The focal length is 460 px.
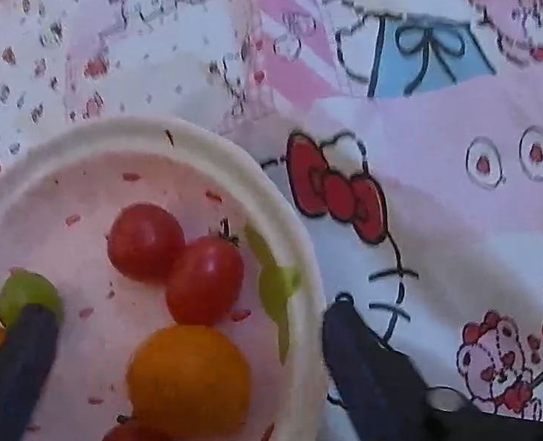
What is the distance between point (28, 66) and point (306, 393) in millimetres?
236

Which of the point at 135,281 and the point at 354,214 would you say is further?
the point at 135,281

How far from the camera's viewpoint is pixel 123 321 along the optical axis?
0.625ft

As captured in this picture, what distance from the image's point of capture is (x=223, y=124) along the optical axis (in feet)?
0.61

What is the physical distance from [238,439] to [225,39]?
0.17 metres

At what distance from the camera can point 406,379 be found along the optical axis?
82 millimetres

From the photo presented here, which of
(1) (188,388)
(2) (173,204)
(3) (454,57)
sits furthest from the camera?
(2) (173,204)

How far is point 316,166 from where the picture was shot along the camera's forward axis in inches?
6.53

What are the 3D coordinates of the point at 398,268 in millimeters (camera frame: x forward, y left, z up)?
(157, -45, -17)

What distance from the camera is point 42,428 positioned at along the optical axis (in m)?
0.18

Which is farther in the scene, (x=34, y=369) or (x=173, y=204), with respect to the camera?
(x=173, y=204)

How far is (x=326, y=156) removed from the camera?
0.16 metres

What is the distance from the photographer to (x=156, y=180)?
19.4 cm

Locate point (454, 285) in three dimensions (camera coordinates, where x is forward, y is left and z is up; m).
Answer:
(0.147, -0.062, -0.022)

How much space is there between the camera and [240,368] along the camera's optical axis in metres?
0.15

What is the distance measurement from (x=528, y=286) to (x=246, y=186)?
107 millimetres

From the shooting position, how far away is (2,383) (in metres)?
0.07

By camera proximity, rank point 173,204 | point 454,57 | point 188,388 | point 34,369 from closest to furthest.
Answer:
1. point 34,369
2. point 188,388
3. point 454,57
4. point 173,204

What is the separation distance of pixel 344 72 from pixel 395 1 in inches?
1.71

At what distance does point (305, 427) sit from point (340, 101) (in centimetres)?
11.3

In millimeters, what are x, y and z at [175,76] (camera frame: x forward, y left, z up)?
(201, 43, 66)

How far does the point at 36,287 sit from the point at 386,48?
18.0cm

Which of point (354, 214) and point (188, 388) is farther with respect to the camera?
point (354, 214)
